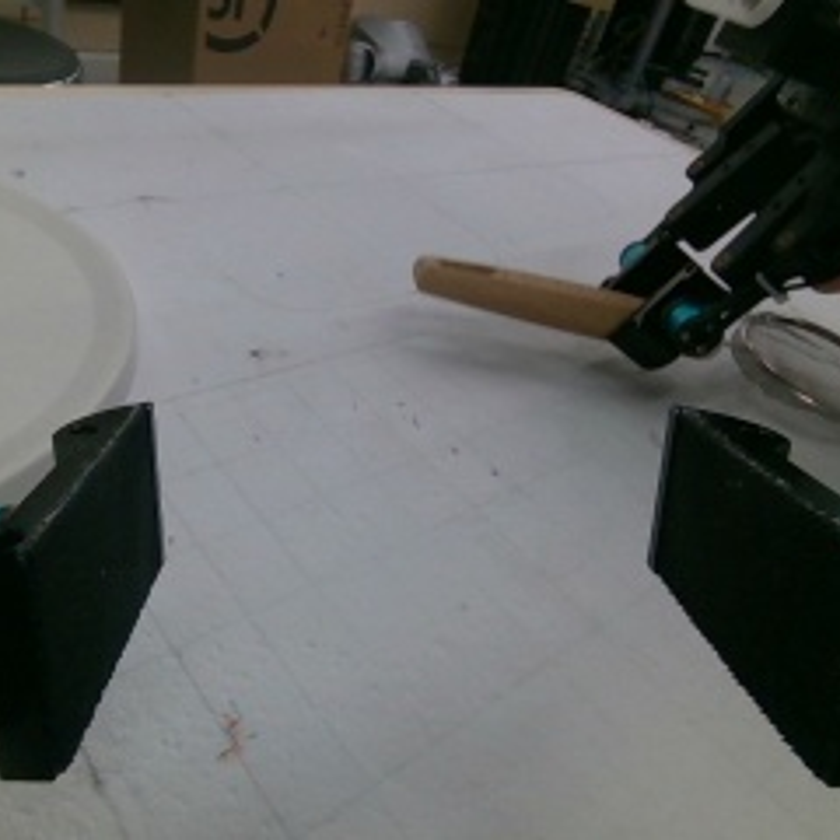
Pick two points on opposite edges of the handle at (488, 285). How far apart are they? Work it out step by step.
Actual span ≈ 8.1 cm
Edges: (413, 267), (620, 319)
Span in pixels = sqrt((620 - 413)^2 + (319 - 267)^2) = 213 px
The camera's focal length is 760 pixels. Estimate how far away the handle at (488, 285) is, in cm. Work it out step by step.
Distance = focal length * actual span / span in pixels = 760 * 8.1 / 213 = 28.9 cm
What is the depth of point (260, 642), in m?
0.176
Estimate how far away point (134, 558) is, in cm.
9.4
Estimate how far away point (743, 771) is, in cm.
17.6
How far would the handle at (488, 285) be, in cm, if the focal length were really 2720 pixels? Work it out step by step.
Distance = focal length * actual span / span in pixels = 2720 * 8.1 / 213 = 103.4 cm
